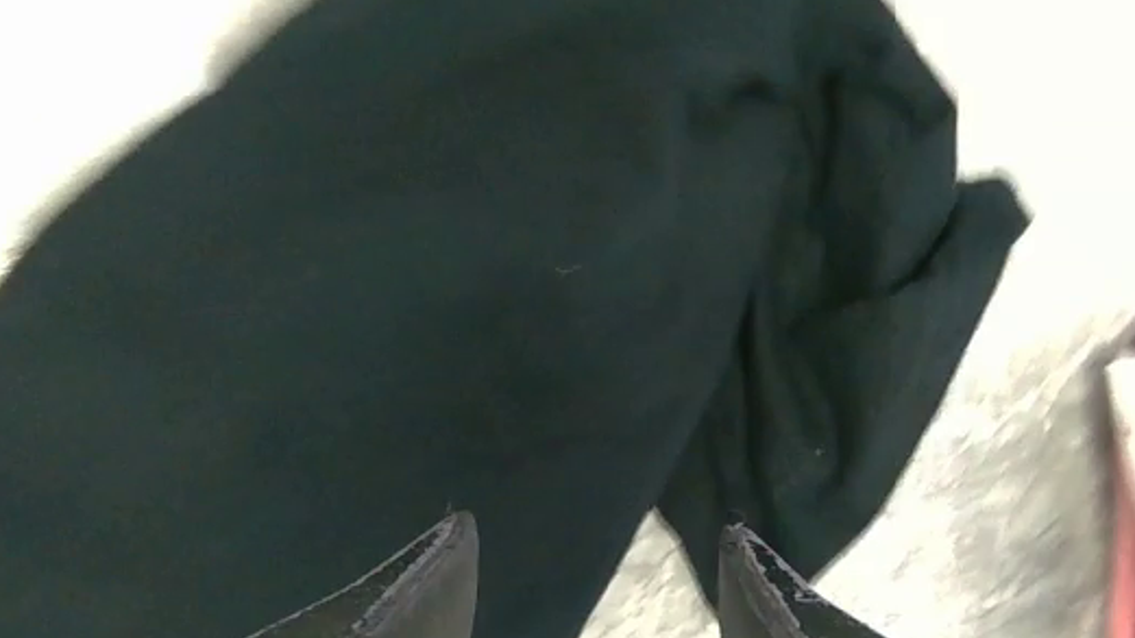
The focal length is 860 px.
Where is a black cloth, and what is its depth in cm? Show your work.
Pixel: (578, 227)
Endpoints: (224, 84), (593, 602)
Apparent size = √((593 − 224)² + (602 − 84)²) = 636 px
True size ≈ 20.5 cm
Depth = focal length × true size / apparent size = 860 × 20.5 / 636 = 27.7 cm
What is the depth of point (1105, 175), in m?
0.413
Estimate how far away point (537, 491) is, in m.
0.297
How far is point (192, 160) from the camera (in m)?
0.245
